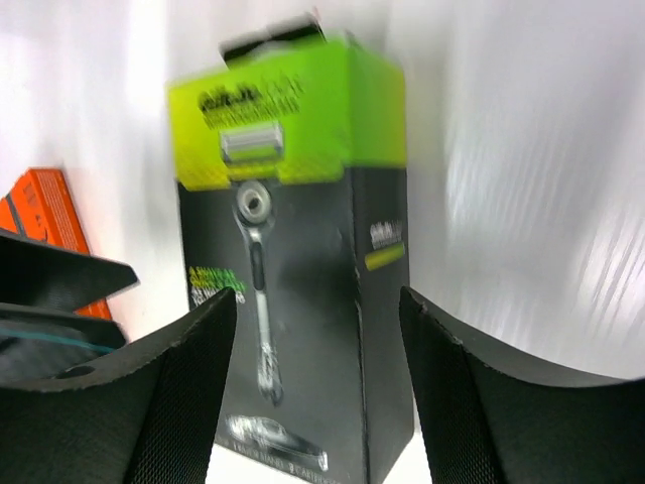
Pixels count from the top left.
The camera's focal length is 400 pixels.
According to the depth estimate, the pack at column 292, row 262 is 16.0cm from the camera.
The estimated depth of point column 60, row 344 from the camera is 14.6cm.
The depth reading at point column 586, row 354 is 15.8cm.
